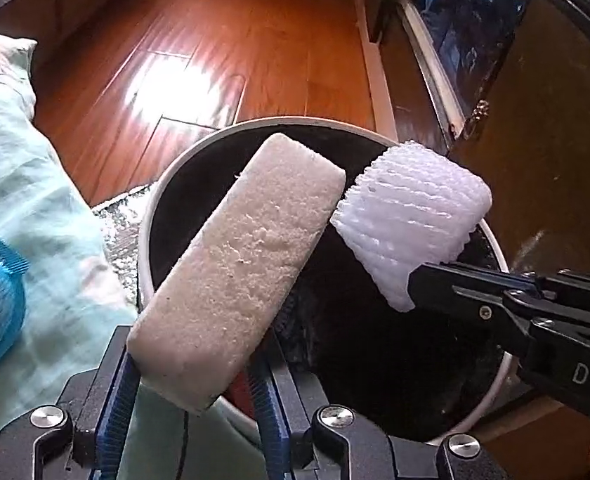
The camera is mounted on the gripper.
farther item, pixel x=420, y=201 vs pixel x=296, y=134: pixel x=296, y=134
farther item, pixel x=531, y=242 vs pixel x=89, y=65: pixel x=89, y=65
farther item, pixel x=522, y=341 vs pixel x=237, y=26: pixel x=237, y=26
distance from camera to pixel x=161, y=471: 11.0 centimetres
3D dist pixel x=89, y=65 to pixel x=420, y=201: 108.8 centimetres
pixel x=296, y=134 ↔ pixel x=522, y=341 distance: 19.3 centimetres
